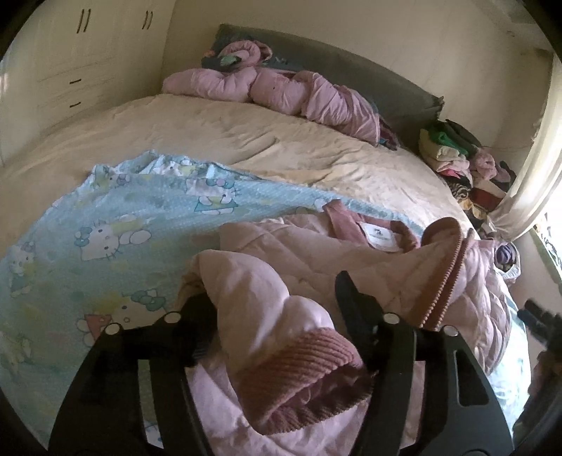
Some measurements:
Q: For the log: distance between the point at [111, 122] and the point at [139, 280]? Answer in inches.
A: 28.9 inches.
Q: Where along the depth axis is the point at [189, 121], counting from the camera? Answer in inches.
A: 27.9 inches.
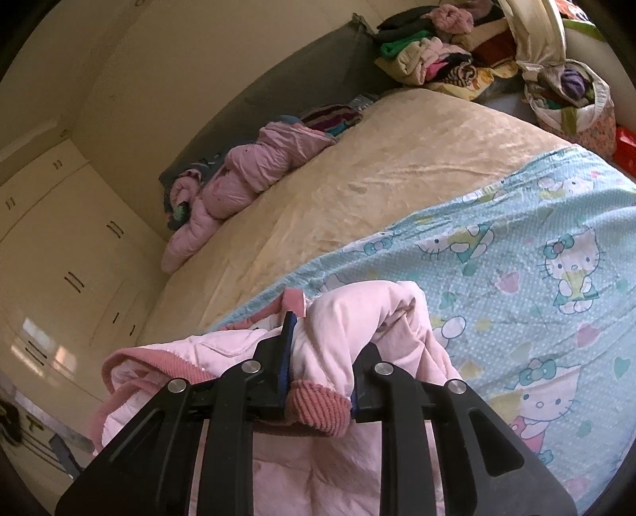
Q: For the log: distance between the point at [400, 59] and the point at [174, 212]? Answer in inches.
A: 65.0 inches.
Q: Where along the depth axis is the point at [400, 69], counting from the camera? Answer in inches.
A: 38.2 inches.
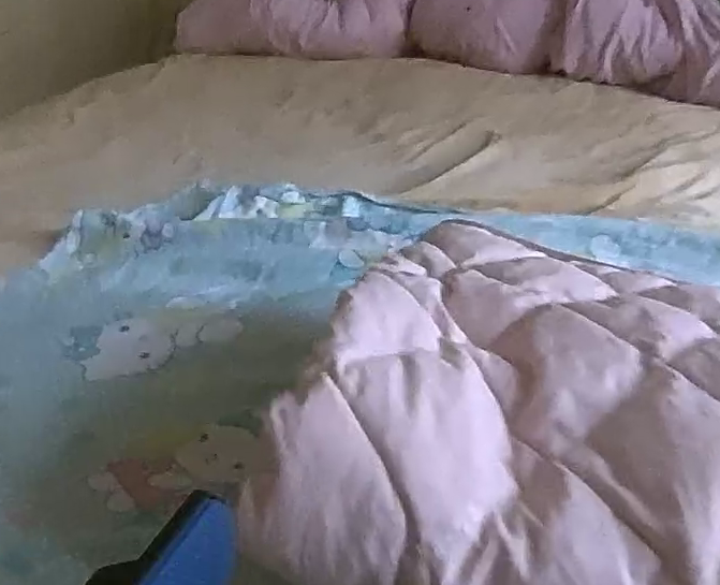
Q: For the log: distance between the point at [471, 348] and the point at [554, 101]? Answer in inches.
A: 38.4 inches.
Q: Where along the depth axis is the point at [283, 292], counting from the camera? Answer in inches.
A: 20.5 inches.
